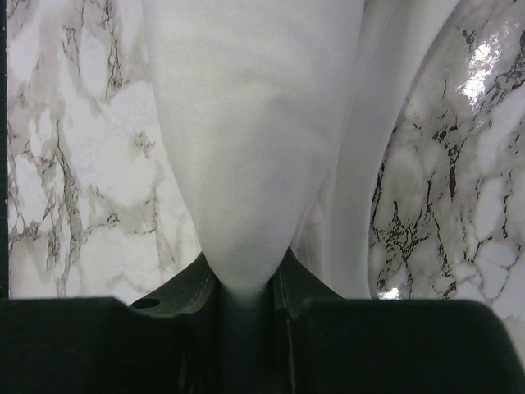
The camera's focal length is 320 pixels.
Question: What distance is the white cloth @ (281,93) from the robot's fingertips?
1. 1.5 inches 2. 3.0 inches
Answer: 2.

